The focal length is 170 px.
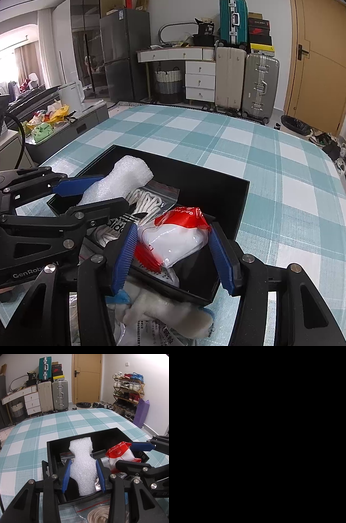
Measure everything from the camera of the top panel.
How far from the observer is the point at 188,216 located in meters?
0.12

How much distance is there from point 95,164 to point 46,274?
159 mm

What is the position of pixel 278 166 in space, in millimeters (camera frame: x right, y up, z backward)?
(215, 18, -296)

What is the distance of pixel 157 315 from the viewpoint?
0.09 metres

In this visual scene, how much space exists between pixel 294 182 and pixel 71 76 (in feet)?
11.66

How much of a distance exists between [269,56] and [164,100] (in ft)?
4.47

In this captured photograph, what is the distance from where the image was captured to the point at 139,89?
6.895ft

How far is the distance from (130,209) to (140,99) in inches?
92.01

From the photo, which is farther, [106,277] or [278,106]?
[278,106]

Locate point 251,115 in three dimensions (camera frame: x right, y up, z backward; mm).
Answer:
(838, 627, -1596)

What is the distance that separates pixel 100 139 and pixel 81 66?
2.96 m

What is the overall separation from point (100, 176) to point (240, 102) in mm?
1813

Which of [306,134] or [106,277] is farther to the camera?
[306,134]

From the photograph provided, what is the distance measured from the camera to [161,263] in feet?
0.31

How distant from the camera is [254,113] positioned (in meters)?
1.56

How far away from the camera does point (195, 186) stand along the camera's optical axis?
0.624 ft

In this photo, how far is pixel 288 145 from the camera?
365 mm

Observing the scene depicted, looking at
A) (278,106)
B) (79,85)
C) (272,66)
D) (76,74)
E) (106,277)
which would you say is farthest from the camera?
(76,74)

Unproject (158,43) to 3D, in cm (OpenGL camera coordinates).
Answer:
(-20.0, 187.7, -187.6)

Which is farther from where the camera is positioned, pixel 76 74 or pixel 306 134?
pixel 76 74

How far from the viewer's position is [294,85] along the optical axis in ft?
4.85

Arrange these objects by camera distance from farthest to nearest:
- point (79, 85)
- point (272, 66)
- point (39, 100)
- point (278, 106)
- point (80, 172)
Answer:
point (278, 106) > point (39, 100) > point (272, 66) > point (79, 85) > point (80, 172)

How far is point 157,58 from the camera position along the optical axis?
1668 mm
